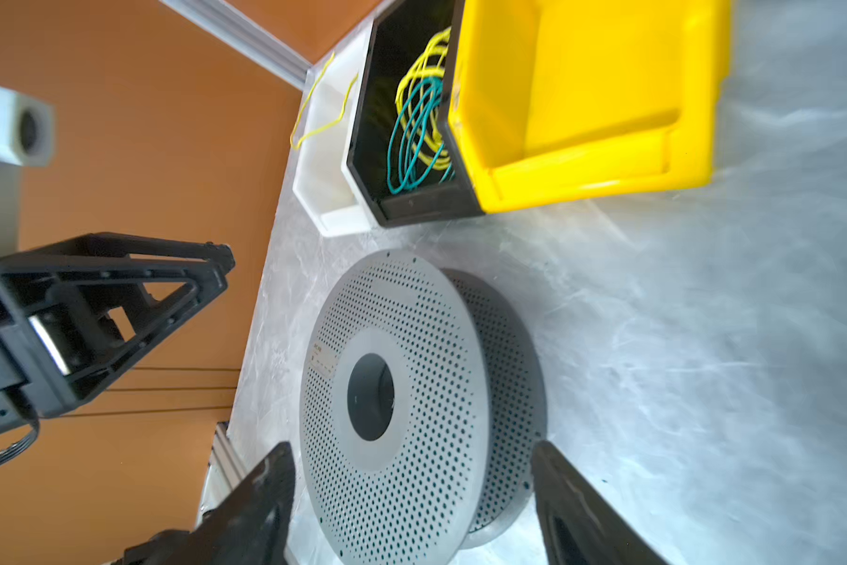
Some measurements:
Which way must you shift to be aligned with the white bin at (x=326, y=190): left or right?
Aligning the TCP with the white bin at (x=326, y=190) requires a shift to the left.
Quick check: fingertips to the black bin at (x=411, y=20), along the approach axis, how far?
Only counting the approach direction, the black bin at (x=411, y=20) is forward of the fingertip plane by 0.294 m.
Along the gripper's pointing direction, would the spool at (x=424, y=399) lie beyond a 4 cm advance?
yep
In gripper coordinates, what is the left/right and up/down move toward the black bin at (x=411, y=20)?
The alignment correction needed for the black bin at (x=411, y=20) in the end effector's frame is 0.004 m right and 0.150 m up.
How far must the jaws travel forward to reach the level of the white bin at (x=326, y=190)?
The forward distance from the fingertips along the tool axis to the white bin at (x=326, y=190) is 0.341 m.
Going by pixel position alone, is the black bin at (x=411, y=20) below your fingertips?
Nope.
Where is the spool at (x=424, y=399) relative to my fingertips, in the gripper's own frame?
The fingertips will meet the spool at (x=424, y=399) after a gripper-frame move of 0.009 m right, 0.058 m down and 0.075 m forward.
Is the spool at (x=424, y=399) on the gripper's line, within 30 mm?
nope
